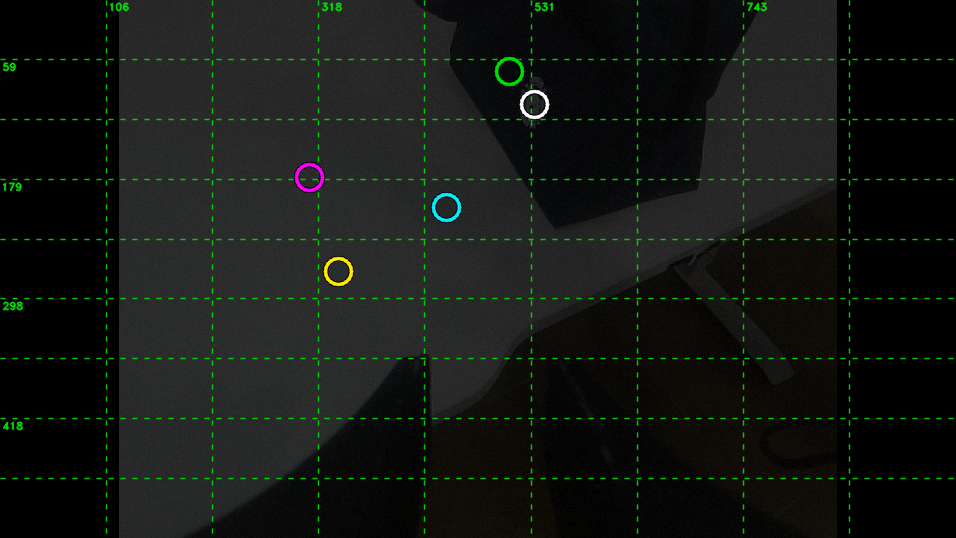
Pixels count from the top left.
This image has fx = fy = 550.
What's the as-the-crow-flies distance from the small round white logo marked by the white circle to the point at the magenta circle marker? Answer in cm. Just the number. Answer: 19.1
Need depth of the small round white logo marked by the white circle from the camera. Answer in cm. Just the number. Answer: 39.2
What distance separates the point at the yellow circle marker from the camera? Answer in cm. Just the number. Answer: 39.4
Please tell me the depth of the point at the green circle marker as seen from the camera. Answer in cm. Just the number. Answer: 40.9
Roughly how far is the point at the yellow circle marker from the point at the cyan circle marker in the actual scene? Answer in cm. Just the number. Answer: 9.6
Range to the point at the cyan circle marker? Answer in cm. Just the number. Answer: 42.9
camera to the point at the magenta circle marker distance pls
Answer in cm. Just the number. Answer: 44.8
